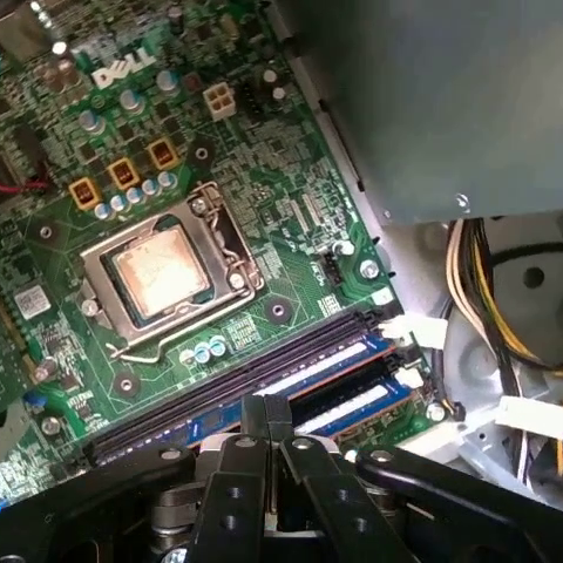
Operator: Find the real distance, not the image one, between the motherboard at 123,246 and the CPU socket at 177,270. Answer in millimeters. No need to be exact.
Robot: roughly 25 millimetres
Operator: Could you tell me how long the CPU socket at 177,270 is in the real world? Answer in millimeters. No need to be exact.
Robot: roughly 72 millimetres
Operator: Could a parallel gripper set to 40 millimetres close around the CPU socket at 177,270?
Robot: nope
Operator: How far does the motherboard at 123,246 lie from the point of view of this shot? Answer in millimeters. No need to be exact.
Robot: roughly 196 millimetres
